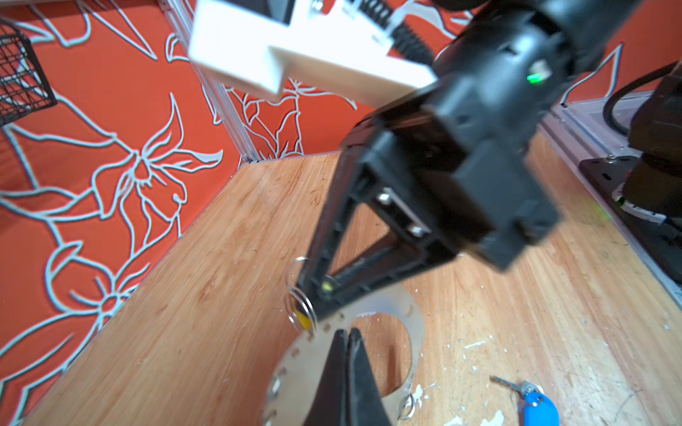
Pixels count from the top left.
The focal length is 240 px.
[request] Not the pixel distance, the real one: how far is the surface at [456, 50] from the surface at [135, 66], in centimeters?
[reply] Somewhere around 61.6 cm.
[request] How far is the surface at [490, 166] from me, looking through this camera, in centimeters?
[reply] Maybe 7.4 cm.
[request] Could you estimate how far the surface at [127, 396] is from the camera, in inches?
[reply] Estimated at 11.4 in.
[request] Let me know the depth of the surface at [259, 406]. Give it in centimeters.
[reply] Estimated at 24.7 cm.
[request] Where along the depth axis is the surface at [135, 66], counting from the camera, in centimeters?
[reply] The camera is 46.7 cm from the surface at [135, 66].
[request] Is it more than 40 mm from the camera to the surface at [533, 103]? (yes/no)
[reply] Yes
